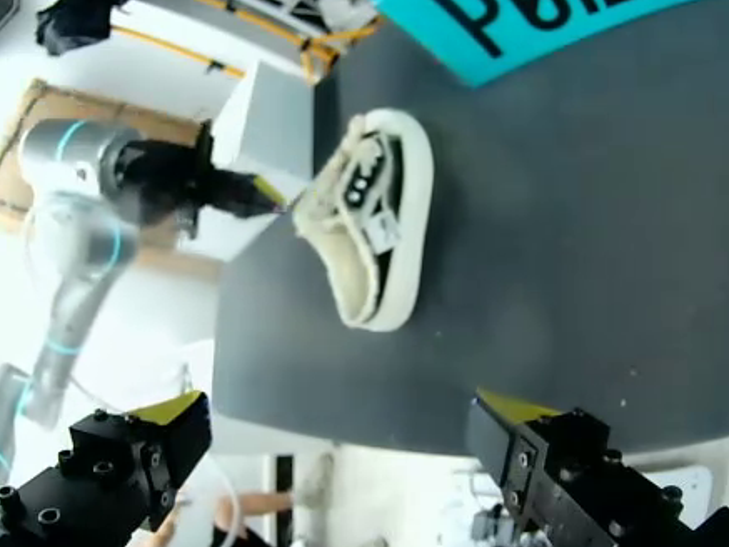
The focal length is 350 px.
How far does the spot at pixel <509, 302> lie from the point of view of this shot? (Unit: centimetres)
~27 centimetres.
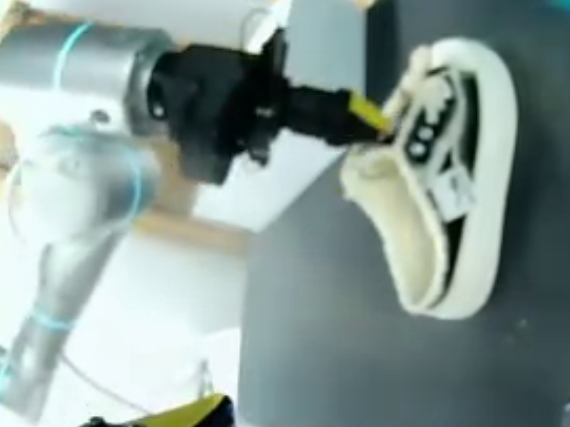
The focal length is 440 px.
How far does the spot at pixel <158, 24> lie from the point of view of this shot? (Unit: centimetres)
~193 centimetres.
